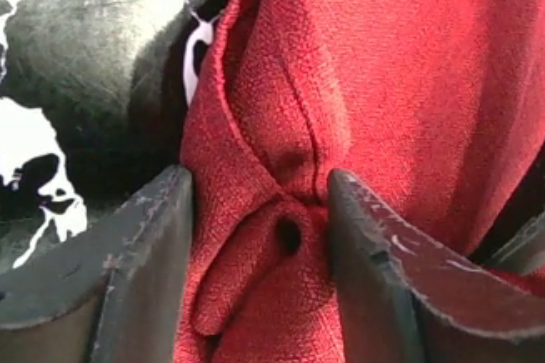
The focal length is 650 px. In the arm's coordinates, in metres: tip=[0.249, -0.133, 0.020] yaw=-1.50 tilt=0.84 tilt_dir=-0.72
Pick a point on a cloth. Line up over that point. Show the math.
Cloth: at (405, 37)
Where the gripper would land: (257, 185)
Gap right in the picture ≈ 0.056 m
Gap up in the picture ≈ 0.026 m
Picture right, in the arm's axes = (cos(yaw), sin(yaw)) = (cos(-1.50), sin(-1.50)) = (0.071, -0.997)
Picture up, in the arm's axes = (-sin(yaw), cos(yaw)) = (0.997, 0.071)
Move = gap right · picture right + gap up · picture up = 0.056 · (0.071, -0.997) + 0.026 · (0.997, 0.071) = (0.030, -0.054) m
Goal = tip + move = (0.249, -0.133) + (0.030, -0.054) = (0.279, -0.187) m
Length of the move = √(0.030² + (-0.054)²) = 0.062 m
Lined up already (within 0.02 m)? 0.062 ≥ 0.02, so no
